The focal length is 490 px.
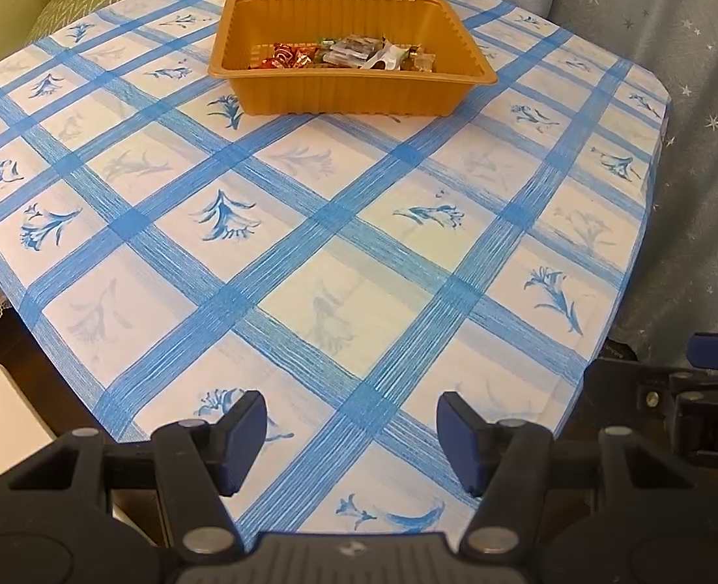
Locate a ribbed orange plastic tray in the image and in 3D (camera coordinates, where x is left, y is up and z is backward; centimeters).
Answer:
(349,92), at (0.9, 19.1, -44.0)

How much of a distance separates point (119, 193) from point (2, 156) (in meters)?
0.18

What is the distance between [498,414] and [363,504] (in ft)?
0.34

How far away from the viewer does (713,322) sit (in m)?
0.93

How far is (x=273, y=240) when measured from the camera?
0.36 metres

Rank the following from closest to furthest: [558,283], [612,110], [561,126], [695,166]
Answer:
[558,283] < [561,126] < [612,110] < [695,166]

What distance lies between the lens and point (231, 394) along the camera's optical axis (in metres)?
0.29

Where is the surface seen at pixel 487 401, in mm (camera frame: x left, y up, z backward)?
(-83, -71, -300)

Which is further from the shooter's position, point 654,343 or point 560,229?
point 654,343

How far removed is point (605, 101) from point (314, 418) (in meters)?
0.57

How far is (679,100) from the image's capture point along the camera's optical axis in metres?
0.71

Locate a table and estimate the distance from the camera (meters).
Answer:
(339,236), 0.372 meters

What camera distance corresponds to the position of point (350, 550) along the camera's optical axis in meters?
0.06

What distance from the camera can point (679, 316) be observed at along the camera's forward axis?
3.328 feet

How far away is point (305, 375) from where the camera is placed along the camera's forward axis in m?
0.30

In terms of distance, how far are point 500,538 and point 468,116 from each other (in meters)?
0.50

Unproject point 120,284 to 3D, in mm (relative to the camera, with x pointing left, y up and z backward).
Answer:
(173, 5, -324)

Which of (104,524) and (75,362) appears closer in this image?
(104,524)

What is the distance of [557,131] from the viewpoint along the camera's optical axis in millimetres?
496
